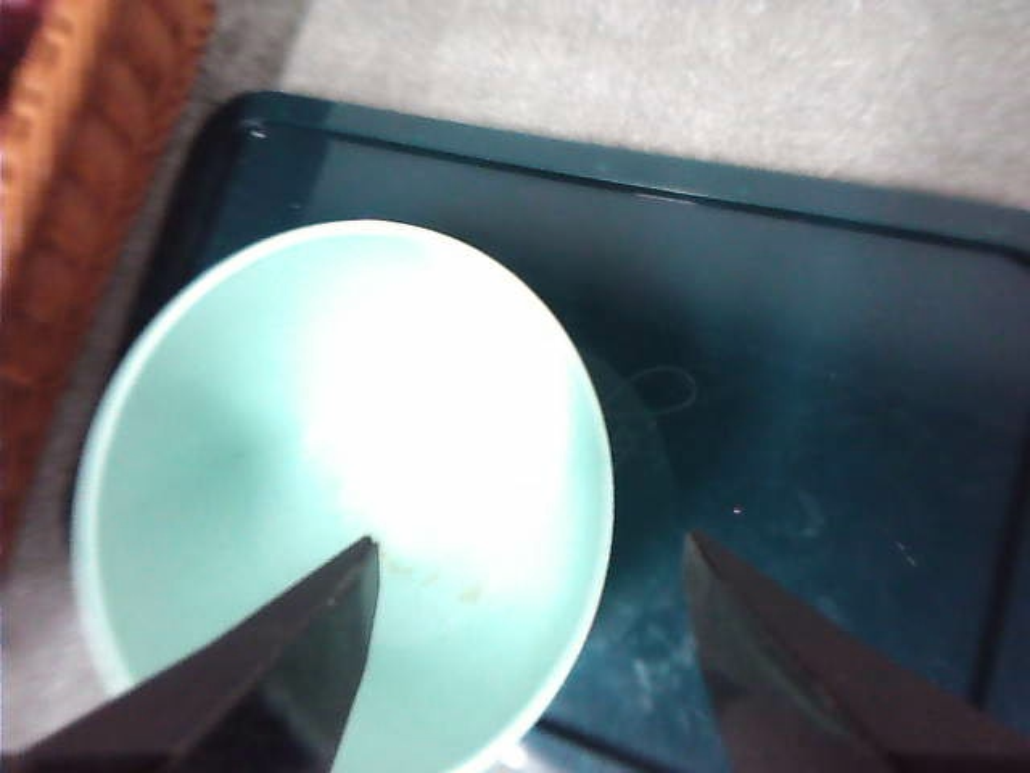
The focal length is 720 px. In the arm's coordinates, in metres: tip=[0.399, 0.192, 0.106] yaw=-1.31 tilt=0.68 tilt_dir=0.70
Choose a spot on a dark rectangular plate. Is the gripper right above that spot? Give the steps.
Dark rectangular plate: at (807, 347)
Going straight down, the gripper lands at: (616, 560)
Offset right in the image: about 0.049 m
Offset up in the image: about 0.053 m
Image right, in the arm's axes = (cos(yaw), sin(yaw)) = (cos(-1.31), sin(-1.31)) = (0.258, -0.966)
Image up, in the arm's axes = (-sin(yaw), cos(yaw)) = (0.966, 0.258)
Move = offset right * image right + offset up * image up = 0.049 * (0.258, -0.966) + 0.053 * (0.966, 0.258) = (0.064, -0.034) m
Target = tip + move = (0.399, 0.192) + (0.064, -0.034) = (0.463, 0.158) m
Distance to move = sqrt(0.064^2 + (-0.034)^2) = 0.072 m
Lined up (within 0.02 m)? 0.072 >= 0.02, so no
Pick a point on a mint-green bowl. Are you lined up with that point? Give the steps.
Mint-green bowl: at (356, 379)
Going straight down, the gripper lands at: (616, 560)
Offset right in the image: about -0.069 m
Offset up in the image: about 0.048 m
Image right, in the arm's axes = (cos(yaw), sin(yaw)) = (cos(-1.31), sin(-1.31)) = (0.258, -0.966)
Image up, in the arm's axes = (-sin(yaw), cos(yaw)) = (0.966, 0.258)
Move = offset right * image right + offset up * image up = -0.069 * (0.258, -0.966) + 0.048 * (0.966, 0.258) = (0.029, 0.079) m
Target = tip + move = (0.399, 0.192) + (0.029, 0.079) = (0.428, 0.271) m
Distance to move = sqrt(0.029^2 + 0.079^2) = 0.084 m
Lined up (within 0.02 m)? 0.084 >= 0.02, so no
